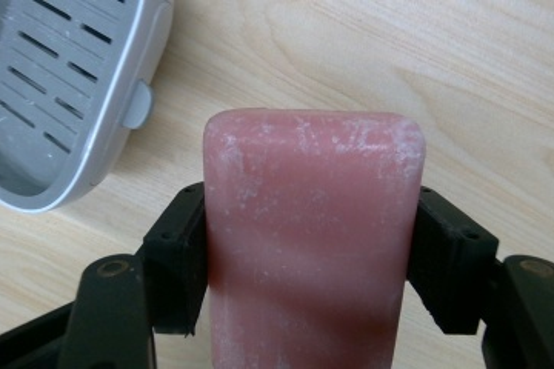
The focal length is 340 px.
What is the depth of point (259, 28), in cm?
16.5
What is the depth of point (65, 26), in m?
0.140
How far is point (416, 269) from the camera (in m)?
0.086
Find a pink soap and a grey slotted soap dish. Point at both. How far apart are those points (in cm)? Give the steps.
Pink soap: pixel (313, 172), depth ≈ 7.4 cm
Grey slotted soap dish: pixel (54, 59), depth ≈ 14.3 cm
Offset in the image plane ≈ 11.6 cm
Depth offset = 14.3 - 7.4 = 6.9 cm
Total distance = sqrt(offset in the image plane^2 + depth offset^2) = sqrt(11.6^2 + 6.9^2) = 13.5 cm
